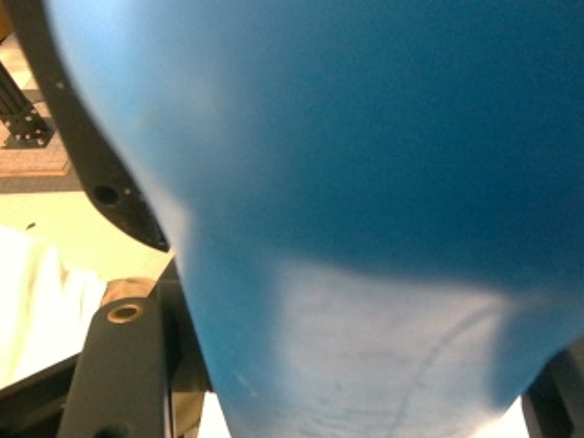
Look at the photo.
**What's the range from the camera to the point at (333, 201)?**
Around 1.7 in.

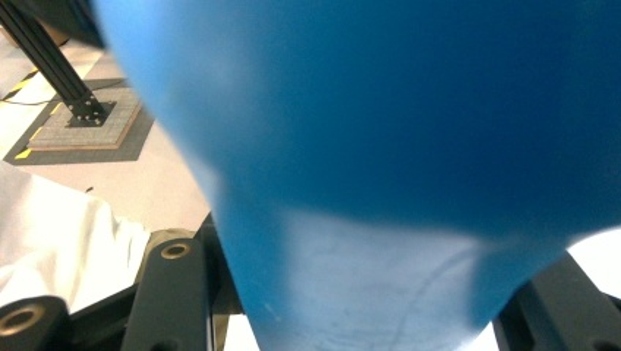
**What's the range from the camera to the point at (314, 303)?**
Around 2.5 in.

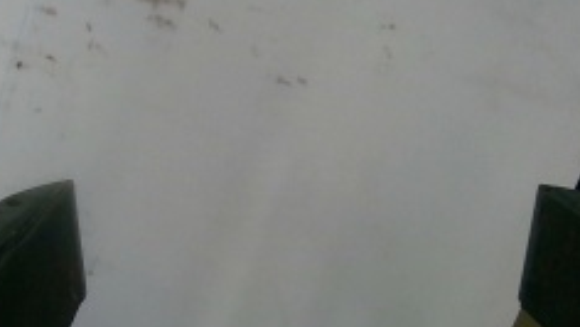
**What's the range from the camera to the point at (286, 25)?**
Around 10.7 in.

